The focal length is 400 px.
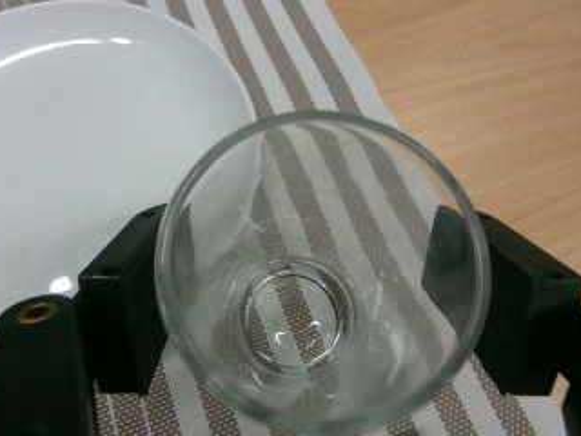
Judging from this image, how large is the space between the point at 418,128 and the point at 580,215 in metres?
0.091

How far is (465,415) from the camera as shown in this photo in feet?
0.548

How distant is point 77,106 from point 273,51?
11.4cm

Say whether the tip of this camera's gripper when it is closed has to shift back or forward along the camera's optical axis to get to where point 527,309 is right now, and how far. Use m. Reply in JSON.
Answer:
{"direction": "back", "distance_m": 0.040}

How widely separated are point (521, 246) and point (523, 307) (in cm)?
1.4

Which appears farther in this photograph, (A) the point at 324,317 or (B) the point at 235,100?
(B) the point at 235,100

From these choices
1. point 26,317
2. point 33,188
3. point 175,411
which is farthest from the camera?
point 33,188

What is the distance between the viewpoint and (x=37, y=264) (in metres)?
0.173

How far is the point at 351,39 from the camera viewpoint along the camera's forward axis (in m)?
0.240

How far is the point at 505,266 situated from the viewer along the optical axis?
80mm

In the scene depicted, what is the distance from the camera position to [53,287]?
6.65 inches

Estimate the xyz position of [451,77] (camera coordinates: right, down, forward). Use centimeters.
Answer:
(9.3, -8.2, 23.2)

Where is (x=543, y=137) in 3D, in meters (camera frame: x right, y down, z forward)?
(0.138, -0.044, 0.219)

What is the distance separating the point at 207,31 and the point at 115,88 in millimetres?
69

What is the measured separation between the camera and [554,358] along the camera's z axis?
76 mm

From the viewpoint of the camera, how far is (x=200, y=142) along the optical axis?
7.75 inches

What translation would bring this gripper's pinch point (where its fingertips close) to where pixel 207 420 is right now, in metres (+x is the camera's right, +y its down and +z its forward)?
(-0.039, 0.077, 0.049)

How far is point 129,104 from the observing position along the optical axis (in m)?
0.205

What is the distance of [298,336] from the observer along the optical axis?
17.1 cm

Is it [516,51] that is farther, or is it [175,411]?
[516,51]

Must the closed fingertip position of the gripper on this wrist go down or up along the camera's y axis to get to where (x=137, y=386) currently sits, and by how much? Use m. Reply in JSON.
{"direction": "down", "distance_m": 0.026}

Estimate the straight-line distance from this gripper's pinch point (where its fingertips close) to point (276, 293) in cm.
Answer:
7.0

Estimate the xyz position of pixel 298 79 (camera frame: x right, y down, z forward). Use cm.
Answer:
(0.4, -8.0, 22.7)

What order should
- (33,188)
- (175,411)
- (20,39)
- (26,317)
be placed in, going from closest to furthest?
(26,317), (175,411), (33,188), (20,39)

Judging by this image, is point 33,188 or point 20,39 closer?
point 33,188

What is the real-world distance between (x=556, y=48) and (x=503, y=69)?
39 mm
